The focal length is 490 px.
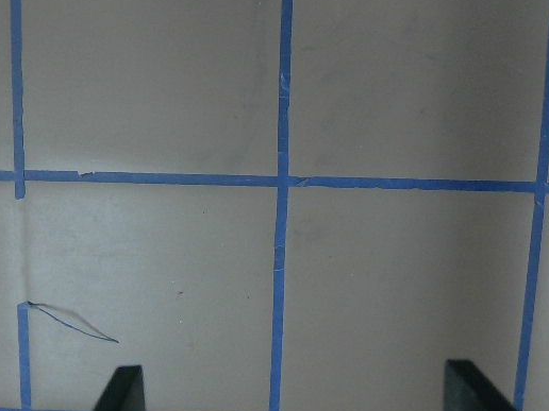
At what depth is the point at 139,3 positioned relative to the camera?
432 mm

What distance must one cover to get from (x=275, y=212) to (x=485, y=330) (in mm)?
233

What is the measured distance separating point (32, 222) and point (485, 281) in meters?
0.432

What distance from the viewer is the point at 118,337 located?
47.7cm

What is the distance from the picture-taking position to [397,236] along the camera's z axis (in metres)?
0.469

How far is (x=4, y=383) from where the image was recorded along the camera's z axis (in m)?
0.480

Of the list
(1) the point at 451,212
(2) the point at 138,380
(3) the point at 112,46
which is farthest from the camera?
(1) the point at 451,212

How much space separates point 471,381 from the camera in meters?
0.132

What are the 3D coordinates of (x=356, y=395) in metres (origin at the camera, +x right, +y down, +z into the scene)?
(0.080, 0.186, 0.491)

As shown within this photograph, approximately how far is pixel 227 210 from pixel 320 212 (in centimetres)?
8.7

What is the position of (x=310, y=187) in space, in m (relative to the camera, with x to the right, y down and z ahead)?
(0.033, -0.017, 0.460)

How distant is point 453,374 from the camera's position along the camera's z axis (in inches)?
5.54

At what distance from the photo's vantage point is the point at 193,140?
45.1cm

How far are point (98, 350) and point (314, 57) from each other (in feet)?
1.135

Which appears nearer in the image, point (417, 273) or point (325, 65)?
point (325, 65)

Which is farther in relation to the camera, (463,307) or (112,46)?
(463,307)

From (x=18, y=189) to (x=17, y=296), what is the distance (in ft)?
0.343

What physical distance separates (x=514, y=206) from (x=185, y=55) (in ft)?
1.091

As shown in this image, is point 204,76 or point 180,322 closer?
point 204,76

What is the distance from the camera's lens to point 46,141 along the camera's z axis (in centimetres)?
44.8

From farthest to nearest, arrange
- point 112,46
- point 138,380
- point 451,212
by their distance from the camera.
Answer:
point 451,212 → point 112,46 → point 138,380

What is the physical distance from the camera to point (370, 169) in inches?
18.09

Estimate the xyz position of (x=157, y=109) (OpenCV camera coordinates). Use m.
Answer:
(-0.106, -0.087, 0.446)
